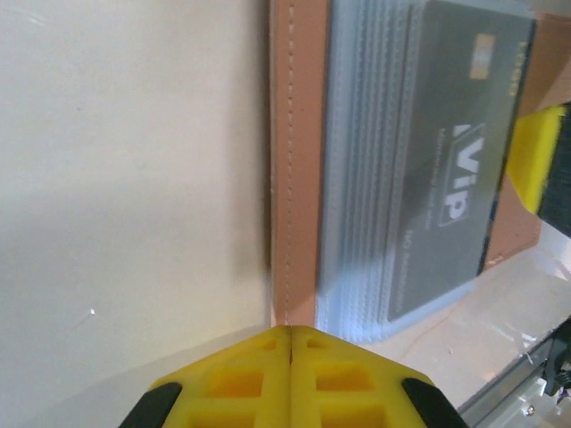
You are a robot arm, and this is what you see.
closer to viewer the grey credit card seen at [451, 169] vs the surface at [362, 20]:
the surface at [362, 20]
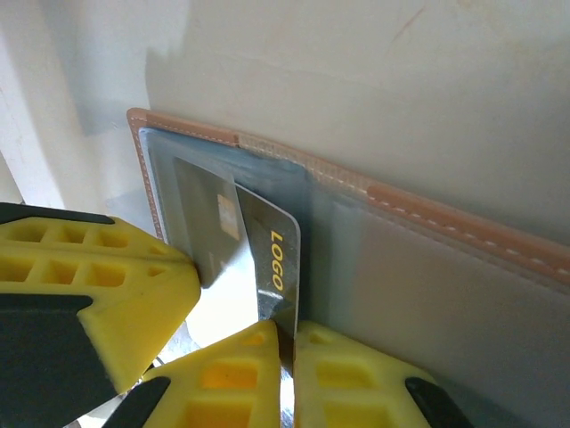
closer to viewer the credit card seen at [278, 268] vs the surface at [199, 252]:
the credit card seen at [278, 268]
